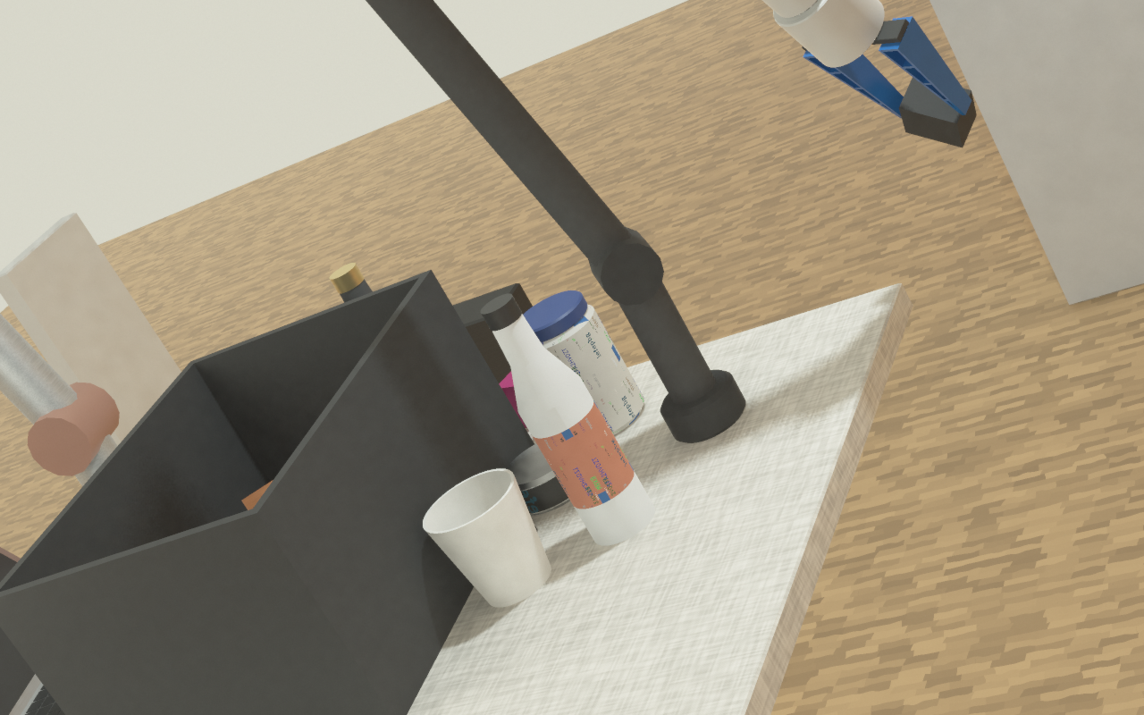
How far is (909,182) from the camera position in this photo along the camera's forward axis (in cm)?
402.6

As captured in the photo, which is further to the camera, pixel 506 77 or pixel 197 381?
pixel 506 77

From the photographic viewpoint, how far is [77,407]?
2.148 metres

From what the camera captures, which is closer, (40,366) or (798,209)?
(40,366)

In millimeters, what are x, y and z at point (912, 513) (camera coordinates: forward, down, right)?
(2881, 233, 507)

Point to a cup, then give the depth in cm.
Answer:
[491,539], 160.9 cm

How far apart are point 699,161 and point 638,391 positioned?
3.048 meters

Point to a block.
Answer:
(935,116)

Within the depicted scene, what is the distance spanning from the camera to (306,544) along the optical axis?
1520 millimetres

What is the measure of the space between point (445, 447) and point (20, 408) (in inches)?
25.35

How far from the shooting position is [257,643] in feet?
5.088

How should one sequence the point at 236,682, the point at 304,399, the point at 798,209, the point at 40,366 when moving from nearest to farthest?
the point at 236,682
the point at 304,399
the point at 40,366
the point at 798,209

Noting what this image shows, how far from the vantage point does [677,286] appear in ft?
13.691

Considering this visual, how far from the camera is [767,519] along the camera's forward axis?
61.11 inches

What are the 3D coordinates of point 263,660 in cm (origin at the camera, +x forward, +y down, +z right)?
(155.9, 24.5, -24.9)

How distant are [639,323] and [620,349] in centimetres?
231.7

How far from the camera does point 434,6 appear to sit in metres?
1.597

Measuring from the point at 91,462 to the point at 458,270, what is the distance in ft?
9.612

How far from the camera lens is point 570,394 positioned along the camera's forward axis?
1.600 meters
